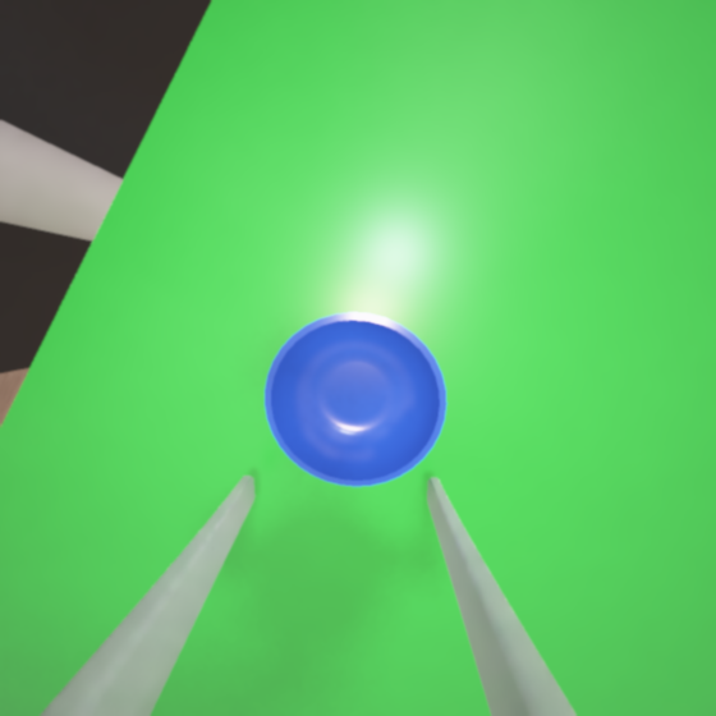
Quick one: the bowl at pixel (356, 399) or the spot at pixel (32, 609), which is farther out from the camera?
The spot at pixel (32, 609).

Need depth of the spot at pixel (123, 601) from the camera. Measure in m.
About 0.192 m.

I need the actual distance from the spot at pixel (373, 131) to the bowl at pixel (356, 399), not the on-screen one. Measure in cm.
About 12.7 cm.

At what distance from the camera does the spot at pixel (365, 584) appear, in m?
About 0.180 m.

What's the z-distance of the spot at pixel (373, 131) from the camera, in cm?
About 13.3 cm.

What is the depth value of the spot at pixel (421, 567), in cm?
About 17.6 cm.

